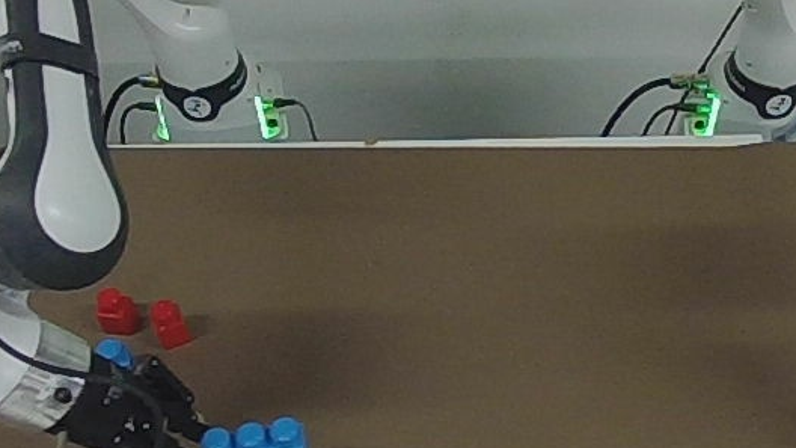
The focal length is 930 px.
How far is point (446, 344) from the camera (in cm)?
105.9
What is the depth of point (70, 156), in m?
0.65
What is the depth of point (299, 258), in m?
1.13
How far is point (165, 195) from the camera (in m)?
1.18
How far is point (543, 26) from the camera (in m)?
1.85
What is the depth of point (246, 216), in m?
1.17
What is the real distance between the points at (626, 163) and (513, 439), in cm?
44.8
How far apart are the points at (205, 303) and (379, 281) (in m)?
0.20
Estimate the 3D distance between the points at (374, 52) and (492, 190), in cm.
81.5
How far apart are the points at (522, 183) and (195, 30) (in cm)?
47.1
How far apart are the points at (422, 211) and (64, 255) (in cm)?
58.2
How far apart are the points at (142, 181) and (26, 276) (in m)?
0.59
